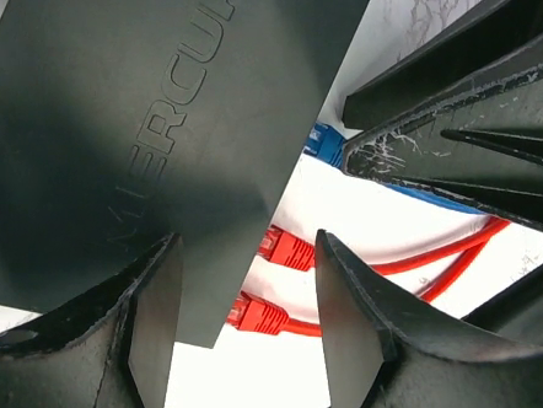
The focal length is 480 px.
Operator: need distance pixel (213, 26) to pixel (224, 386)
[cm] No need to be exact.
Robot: They're about 15cm apart.
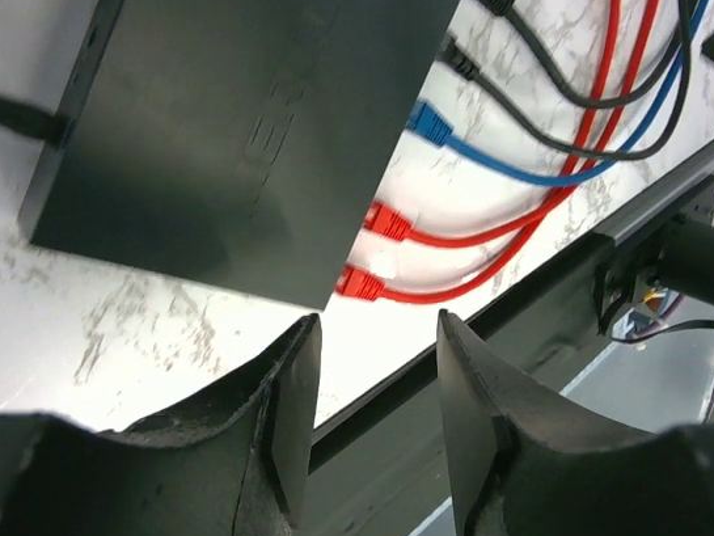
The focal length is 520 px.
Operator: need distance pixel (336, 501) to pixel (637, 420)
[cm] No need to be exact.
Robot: They're about 46cm apart.
